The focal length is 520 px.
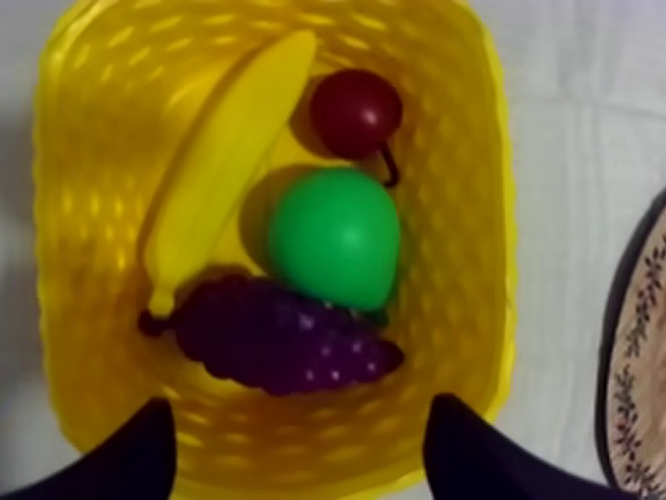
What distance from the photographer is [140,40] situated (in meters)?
0.206

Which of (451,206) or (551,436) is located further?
(551,436)

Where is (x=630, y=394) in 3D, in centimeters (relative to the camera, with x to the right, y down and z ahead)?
(20.3, 9.6, 29.6)

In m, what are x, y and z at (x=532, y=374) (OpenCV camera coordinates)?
(0.123, 0.075, 0.292)

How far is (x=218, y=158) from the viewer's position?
251 mm

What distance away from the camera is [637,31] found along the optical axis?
0.923ft

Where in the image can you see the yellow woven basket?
(61, 293)

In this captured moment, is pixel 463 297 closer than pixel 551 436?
Yes

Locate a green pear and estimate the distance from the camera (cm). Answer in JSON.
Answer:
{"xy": [336, 240], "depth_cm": 24.1}

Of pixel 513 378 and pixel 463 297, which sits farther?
pixel 513 378

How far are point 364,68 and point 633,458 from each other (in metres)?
0.316

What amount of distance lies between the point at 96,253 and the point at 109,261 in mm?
13

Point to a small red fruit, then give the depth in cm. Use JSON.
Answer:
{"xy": [356, 112], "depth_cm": 25.2}

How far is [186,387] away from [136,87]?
6.16 inches

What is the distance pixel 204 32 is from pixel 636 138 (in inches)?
10.56

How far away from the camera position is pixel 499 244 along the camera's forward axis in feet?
0.634

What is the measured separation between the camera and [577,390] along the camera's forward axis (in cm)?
29.8

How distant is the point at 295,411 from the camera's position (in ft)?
0.809

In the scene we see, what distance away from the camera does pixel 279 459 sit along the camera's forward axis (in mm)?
218

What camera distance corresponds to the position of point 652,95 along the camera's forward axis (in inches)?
11.26
